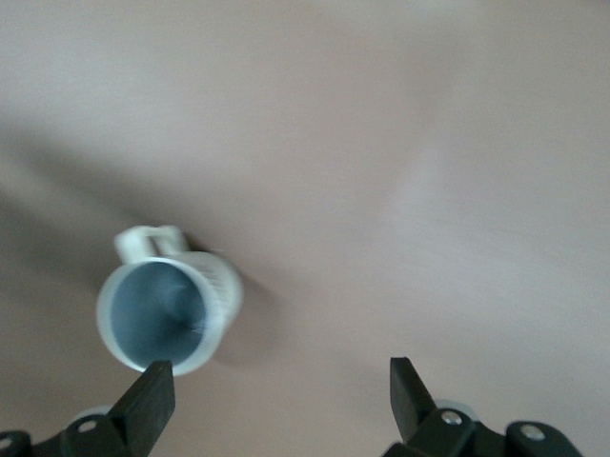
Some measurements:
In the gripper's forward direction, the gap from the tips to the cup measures 16.8 centimeters.
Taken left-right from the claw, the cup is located 11.4 centimeters left.
